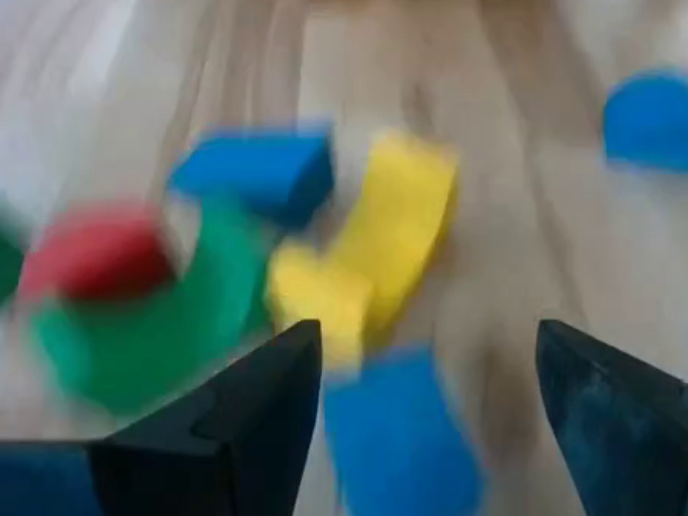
which is nearer, the green block located at (158, 323) or the blue block located at (394, 437)
A) the green block
B) the blue block
B
Where along the depth axis is the yellow block located at (373, 254), counting from the camera?
A) 29.3 cm
B) 14.6 cm
C) 58.6 cm
D) 7.3 cm
B
Taking the spot at (114, 317) as the reference, how far behind it is the spot at (477, 156) in depth?
A) 8.3 cm
B) 4.5 cm
B
Range to the spot at (494, 432)?
A) 13.1 cm
B) 7.2 cm
C) 3.9 cm
D) 24.0 cm
A
depth from camera for the spot at (671, 395)
A) 6.7 cm
B) 3.4 cm
A
